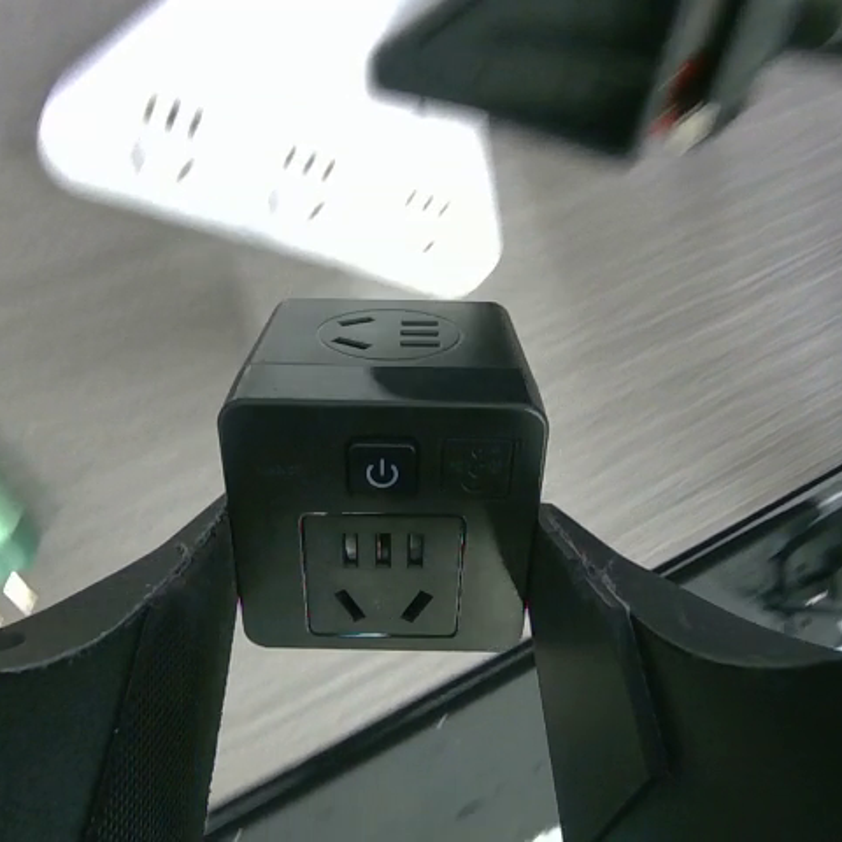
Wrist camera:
Verify: width of the black cube-shaped plug adapter at (383,421) > 8.9 centimetres? -> No.
Give me the depth of the black cube-shaped plug adapter at (383,421). Say it as you would aloud. -> Twelve centimetres.
